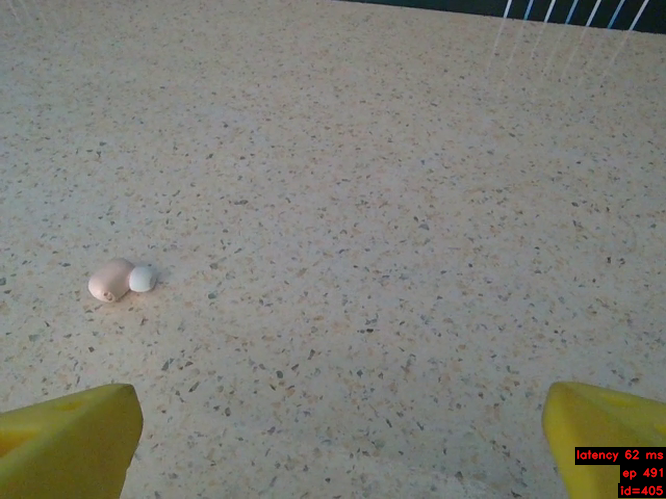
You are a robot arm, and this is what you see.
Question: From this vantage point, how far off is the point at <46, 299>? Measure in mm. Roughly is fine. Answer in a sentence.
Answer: Along the camera's viewing axis, the point at <46, 299> is 188 mm out.

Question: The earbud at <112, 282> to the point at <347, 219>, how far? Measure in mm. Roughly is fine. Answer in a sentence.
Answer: Taking depth into account, the earbud at <112, 282> and the point at <347, 219> are 117 mm apart.

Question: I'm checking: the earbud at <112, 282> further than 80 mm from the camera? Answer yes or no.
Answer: yes

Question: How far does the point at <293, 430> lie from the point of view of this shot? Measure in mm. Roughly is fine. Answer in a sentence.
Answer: The camera is separated from the point at <293, 430> by 154 mm.

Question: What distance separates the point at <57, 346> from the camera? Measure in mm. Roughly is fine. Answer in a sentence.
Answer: Along the camera's viewing axis, the point at <57, 346> is 174 mm out.

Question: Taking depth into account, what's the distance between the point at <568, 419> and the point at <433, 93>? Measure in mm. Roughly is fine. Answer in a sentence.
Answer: The point at <568, 419> and the point at <433, 93> sit about 263 mm from each other.

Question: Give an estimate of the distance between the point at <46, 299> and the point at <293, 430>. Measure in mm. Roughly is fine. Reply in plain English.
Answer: Straight-line distance, the point at <46, 299> to the point at <293, 430>: 132 mm.

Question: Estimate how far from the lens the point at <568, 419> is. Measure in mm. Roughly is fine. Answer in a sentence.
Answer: Along the camera's viewing axis, the point at <568, 419> is 84 mm out.

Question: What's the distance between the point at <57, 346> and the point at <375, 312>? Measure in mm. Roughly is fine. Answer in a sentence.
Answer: A straight line from the point at <57, 346> to the point at <375, 312> would be 139 mm long.

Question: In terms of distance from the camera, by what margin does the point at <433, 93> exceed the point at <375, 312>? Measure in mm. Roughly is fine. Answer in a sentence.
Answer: The additional distance from the camera to the point at <433, 93>, beyond the point at <375, 312>, is 111 mm.

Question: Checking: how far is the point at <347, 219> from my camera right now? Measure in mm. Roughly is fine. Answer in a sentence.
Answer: The range from the camera to the point at <347, 219> is 220 mm.

